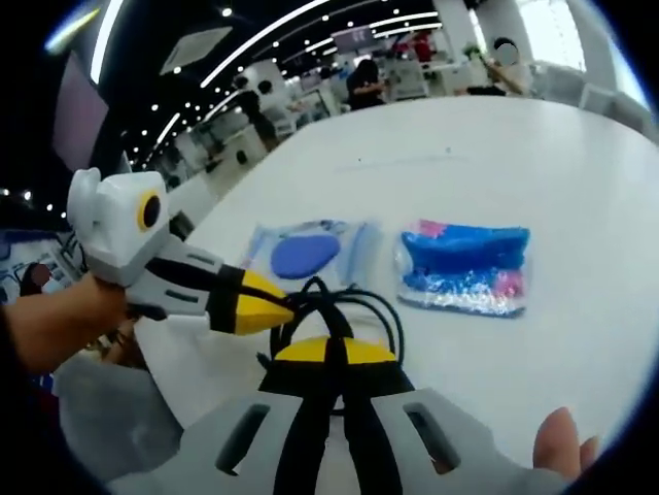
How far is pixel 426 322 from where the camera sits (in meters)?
0.18

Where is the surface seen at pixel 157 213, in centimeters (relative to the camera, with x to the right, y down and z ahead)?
(-12.9, -2.2, 12.0)

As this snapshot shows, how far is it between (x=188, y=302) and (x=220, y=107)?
5550mm

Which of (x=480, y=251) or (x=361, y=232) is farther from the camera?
(x=361, y=232)

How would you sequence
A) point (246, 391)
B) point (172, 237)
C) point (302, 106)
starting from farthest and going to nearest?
point (302, 106) → point (246, 391) → point (172, 237)

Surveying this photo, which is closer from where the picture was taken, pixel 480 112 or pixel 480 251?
pixel 480 251

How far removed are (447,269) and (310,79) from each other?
3.77 m

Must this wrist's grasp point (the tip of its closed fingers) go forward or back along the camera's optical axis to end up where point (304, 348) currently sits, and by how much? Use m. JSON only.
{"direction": "back", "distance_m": 0.037}

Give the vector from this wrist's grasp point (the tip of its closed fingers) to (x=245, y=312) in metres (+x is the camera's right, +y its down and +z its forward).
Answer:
(-0.072, -0.008, 0.009)

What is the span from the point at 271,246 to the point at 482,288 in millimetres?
298

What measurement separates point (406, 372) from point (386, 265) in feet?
0.40

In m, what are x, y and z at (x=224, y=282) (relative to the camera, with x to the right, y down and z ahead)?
(-0.086, 0.030, 0.156)

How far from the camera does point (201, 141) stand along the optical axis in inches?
162.67

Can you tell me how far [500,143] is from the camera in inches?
12.55

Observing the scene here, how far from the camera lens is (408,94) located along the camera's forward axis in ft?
7.65

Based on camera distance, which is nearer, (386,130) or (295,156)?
(386,130)

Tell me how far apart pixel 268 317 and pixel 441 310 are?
14.9 cm

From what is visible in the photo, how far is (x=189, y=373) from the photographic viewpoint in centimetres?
22.2

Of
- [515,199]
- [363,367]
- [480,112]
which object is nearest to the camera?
[363,367]

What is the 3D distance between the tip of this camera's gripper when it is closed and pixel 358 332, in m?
0.07

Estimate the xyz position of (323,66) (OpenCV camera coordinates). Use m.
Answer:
(-0.184, -3.158, 2.968)

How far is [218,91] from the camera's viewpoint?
11.851 ft

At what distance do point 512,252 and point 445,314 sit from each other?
0.283 feet

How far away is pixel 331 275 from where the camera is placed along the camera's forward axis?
25.6 cm

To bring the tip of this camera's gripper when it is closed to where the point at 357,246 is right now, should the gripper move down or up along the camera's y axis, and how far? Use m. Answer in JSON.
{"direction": "up", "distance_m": 0.051}

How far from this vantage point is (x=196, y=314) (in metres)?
0.12

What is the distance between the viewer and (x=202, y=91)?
11.349ft
